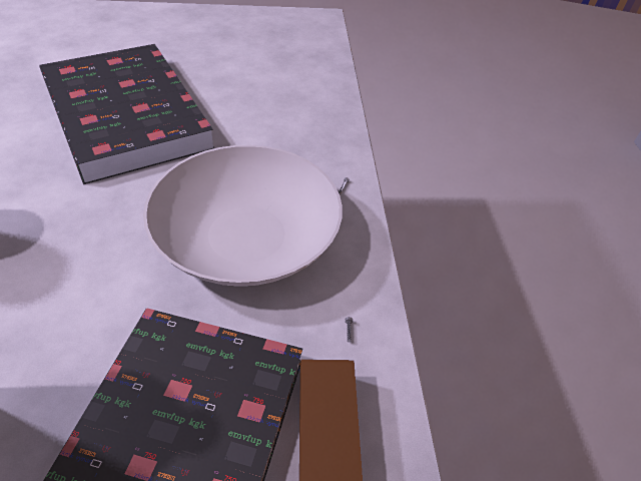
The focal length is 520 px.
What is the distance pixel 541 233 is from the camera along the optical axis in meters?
1.624

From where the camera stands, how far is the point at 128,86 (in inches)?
26.39

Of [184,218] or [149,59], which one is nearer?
[184,218]

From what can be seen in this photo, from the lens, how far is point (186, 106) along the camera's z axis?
64.8 centimetres

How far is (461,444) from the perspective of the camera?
1.154 meters

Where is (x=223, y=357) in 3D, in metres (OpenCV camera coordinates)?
(-0.080, 0.096, 0.424)

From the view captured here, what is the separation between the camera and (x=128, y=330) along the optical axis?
1.510 feet

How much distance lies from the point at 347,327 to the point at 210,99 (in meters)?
0.407

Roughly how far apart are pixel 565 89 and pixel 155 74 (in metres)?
2.054

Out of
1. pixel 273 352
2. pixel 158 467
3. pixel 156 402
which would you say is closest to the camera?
pixel 158 467

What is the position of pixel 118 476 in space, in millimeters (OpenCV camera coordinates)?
(-140, 164, 357)

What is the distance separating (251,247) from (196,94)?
30.2 centimetres

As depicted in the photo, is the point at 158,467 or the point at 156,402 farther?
the point at 156,402

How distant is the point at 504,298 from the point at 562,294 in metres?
0.175

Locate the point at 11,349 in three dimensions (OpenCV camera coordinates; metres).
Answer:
(-0.264, 0.093, 0.441)

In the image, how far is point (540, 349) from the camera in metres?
1.336

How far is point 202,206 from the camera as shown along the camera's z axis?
559 millimetres

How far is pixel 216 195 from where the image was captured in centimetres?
57.0

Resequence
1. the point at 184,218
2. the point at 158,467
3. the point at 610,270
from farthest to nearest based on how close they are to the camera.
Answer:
1. the point at 610,270
2. the point at 184,218
3. the point at 158,467

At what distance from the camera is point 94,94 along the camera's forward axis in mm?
653

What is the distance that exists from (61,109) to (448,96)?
1.787 meters

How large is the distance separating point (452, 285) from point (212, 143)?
99.9cm

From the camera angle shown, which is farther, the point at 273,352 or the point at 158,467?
the point at 273,352
